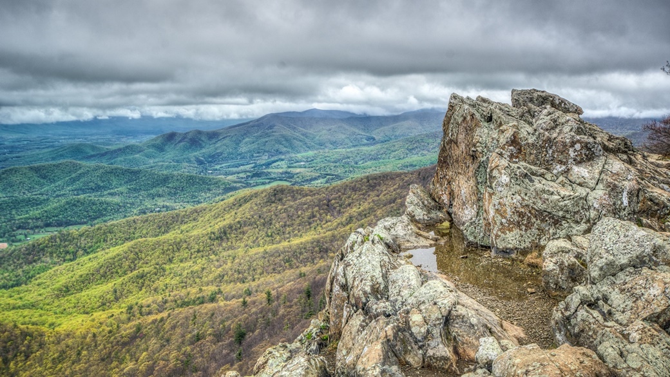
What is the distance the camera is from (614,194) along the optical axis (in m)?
18.7

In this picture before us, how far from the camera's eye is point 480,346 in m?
12.8

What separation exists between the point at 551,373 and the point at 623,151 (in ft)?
68.7

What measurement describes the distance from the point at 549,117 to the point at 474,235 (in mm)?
10393

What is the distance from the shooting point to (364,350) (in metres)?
14.4

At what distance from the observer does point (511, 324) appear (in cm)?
1545

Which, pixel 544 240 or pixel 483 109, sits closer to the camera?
pixel 544 240

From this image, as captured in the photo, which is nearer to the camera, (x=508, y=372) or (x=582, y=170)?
(x=508, y=372)

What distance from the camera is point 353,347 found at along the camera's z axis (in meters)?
15.5

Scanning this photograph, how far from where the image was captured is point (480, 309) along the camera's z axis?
51.6 feet

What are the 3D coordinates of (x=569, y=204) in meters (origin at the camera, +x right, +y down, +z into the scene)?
(14.38, 0.99, 19.61)

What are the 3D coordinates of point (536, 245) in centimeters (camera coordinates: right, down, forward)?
(1285, 361, 2038)

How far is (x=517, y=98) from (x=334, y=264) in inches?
1081

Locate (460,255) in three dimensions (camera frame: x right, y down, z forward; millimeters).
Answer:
(9060, 4844, 23156)

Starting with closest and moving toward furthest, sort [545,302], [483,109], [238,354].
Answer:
[545,302] → [483,109] → [238,354]

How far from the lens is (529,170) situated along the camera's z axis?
21.7 metres

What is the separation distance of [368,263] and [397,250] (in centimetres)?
594

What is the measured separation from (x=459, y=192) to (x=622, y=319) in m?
16.9

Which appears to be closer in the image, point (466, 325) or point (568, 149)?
point (466, 325)

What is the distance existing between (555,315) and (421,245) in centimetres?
1213

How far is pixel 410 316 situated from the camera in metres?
15.0

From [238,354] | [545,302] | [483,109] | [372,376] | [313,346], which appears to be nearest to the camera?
[372,376]

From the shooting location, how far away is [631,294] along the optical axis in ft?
40.6
